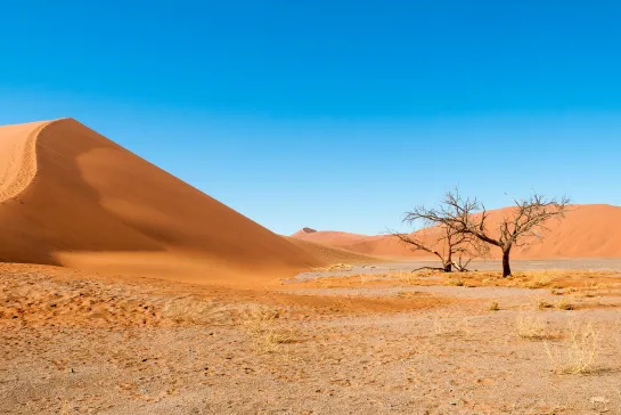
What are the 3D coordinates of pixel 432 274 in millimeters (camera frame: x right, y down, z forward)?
(7301, 4000, 32358)

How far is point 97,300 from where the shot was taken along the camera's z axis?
14.9m

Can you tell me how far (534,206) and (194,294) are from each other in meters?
18.4

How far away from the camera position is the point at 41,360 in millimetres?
8655

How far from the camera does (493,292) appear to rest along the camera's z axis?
65.8 ft

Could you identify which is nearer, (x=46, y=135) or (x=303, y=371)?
(x=303, y=371)

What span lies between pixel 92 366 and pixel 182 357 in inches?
55.4

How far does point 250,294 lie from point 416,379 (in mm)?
11224

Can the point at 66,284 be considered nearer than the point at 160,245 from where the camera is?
Yes

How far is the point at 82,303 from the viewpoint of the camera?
14.4 meters

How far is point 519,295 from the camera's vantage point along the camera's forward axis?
18.4m

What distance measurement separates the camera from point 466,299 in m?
18.0

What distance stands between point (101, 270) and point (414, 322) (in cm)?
1875

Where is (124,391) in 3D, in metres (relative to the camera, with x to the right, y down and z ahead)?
(-2.35, 2.33, 6.78)

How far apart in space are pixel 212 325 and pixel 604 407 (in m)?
8.91

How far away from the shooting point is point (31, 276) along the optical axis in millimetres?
17010

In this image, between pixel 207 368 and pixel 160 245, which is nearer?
pixel 207 368

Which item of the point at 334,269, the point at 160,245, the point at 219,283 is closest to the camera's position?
the point at 219,283

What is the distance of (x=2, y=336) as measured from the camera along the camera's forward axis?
419 inches

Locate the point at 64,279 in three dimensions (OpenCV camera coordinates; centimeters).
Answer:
(-788, 232, 1707)

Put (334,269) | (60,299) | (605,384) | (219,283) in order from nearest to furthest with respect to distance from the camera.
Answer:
1. (605,384)
2. (60,299)
3. (219,283)
4. (334,269)

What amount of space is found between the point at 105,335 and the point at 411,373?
22.4 ft

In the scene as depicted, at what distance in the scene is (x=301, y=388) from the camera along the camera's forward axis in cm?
686
